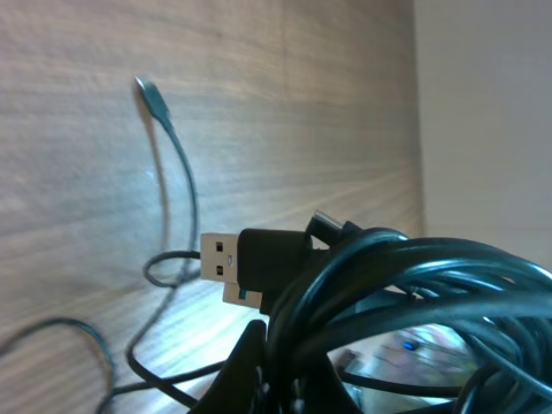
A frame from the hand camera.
When the spot at (x=29, y=252) and the spot at (x=422, y=293) are compared by distance to the camera, the closer is the spot at (x=422, y=293).
Relative to the camera, the spot at (x=487, y=301) sits at a depth of 0.087 m.
In this image, the depth of the spot at (x=327, y=192) is roughly 0.472 m.
The picture puts the spot at (x=405, y=190) at a depth of 0.707 m.
